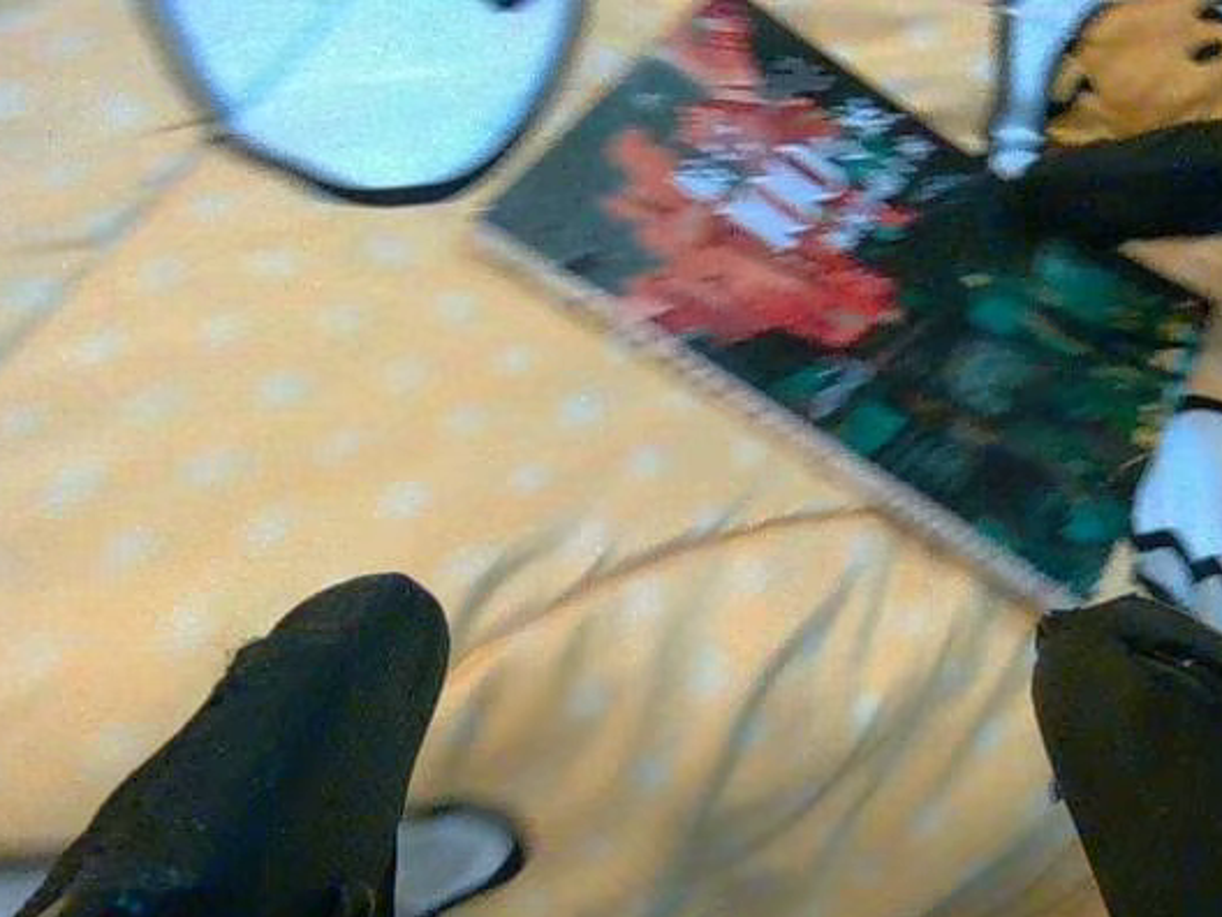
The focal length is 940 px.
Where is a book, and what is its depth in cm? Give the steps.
Location: (760, 218)
Endpoints: (591, 108), (1142, 467)
Apparent size = √((1142 − 591)² + (467 − 108)²) = 658 px
True size ≈ 20.2 cm
Depth = focal length × true size ÷ apparent size = 940 × 20.2 ÷ 658 = 28.9 cm
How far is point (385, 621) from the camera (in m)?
0.088
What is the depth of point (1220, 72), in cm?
33.5
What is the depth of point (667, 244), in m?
0.281
